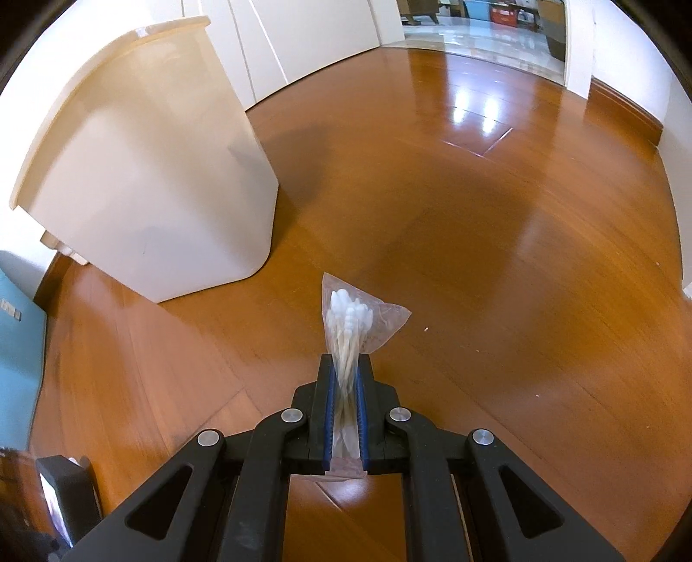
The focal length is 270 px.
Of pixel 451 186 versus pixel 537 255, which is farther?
pixel 451 186

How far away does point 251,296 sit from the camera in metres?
0.246

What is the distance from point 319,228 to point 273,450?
0.762 ft

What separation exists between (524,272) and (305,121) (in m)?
0.431

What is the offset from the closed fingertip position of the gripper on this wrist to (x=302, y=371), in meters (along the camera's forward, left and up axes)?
(0.072, 0.033, -0.021)

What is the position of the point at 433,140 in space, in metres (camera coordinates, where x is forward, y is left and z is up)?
(0.299, -0.120, 0.210)

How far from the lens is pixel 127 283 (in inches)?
8.52

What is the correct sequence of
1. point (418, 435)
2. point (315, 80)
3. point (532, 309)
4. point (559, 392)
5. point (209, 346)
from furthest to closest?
point (315, 80), point (209, 346), point (532, 309), point (559, 392), point (418, 435)

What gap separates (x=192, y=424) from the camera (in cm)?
19.9

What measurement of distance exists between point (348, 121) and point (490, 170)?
245mm

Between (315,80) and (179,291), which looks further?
(315,80)

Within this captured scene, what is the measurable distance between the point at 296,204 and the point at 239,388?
0.207 metres

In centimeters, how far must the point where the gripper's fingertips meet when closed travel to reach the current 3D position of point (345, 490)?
10.2

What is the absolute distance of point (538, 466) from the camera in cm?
12.3

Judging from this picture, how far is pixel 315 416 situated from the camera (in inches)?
3.12

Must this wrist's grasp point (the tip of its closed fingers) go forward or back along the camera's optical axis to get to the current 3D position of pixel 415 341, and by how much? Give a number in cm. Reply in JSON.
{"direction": "forward", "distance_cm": 6.2}

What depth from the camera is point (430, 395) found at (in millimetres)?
171

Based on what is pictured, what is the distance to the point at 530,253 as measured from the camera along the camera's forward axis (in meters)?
0.198

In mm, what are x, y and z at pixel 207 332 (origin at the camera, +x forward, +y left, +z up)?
(241, 137, -35)

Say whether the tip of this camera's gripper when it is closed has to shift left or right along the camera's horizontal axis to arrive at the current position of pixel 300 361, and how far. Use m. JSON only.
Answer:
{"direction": "left", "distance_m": 0.035}

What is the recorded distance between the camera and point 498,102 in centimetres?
33.2

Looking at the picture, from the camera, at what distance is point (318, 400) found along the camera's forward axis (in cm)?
8.7

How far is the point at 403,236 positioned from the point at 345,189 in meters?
0.098

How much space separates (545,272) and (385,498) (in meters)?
0.224

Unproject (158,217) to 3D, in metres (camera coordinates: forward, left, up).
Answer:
(0.146, 0.129, 0.055)

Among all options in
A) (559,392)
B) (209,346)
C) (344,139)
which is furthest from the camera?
(344,139)

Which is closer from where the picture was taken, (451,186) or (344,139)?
(451,186)
